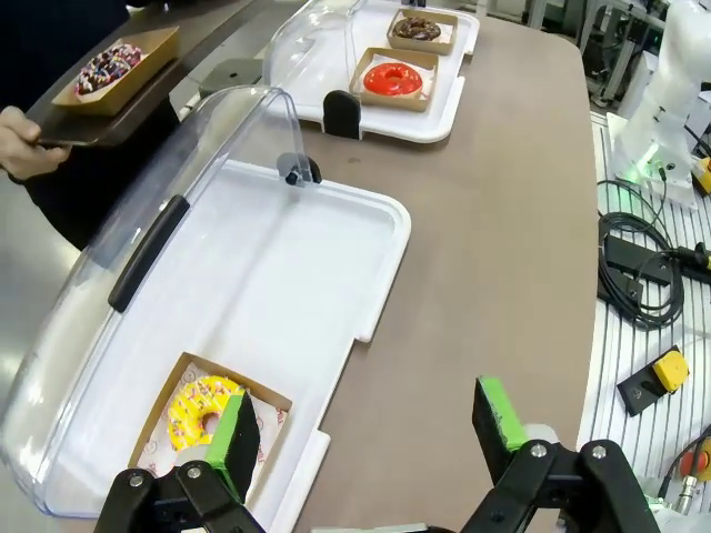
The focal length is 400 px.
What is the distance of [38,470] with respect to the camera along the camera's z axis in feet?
0.625

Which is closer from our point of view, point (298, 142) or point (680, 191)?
point (298, 142)

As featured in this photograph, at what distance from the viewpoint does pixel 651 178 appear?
68.5cm

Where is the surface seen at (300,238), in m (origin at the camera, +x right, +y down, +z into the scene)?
(-0.065, -0.041, 0.480)

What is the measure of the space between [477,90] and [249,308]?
519mm

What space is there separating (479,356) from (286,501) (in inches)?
9.58

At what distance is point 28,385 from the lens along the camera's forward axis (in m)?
0.225

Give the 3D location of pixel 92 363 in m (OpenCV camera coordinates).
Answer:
(-0.176, 0.062, 0.226)

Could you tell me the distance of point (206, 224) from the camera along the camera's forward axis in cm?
50.1

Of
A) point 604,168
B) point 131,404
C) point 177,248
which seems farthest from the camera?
point 604,168

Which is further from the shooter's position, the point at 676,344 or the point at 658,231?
the point at 658,231

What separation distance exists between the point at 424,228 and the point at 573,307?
20.7 cm

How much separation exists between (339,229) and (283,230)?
6.9 cm

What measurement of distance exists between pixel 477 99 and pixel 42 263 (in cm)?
194.7

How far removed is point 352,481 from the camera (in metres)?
0.351

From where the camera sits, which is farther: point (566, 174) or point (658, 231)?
point (658, 231)

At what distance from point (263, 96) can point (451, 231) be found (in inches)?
10.75

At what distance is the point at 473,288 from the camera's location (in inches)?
17.61

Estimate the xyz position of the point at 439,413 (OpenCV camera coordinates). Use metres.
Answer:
(0.085, 0.142, 0.381)

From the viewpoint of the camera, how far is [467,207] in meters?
0.504

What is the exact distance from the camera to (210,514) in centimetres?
7.4

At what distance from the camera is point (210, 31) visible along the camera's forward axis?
0.414 meters

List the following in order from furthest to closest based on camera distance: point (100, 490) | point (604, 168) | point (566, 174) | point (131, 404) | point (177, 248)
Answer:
point (604, 168)
point (566, 174)
point (177, 248)
point (131, 404)
point (100, 490)
